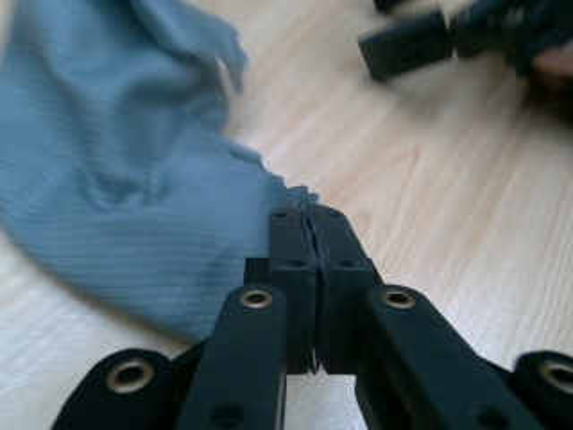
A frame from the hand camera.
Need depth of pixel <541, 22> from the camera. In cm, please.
Depth: 16.3 centimeters.
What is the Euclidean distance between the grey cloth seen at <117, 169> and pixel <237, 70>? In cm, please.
roughly 6.7 centimeters
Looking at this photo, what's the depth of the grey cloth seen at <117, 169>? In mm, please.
It's roughly 116 millimeters from the lens.
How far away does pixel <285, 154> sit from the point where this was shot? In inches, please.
Roughly 6.6 inches from the viewpoint.
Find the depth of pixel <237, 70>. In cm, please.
Depth: 15.5 centimeters.
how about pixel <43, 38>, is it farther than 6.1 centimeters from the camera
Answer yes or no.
yes
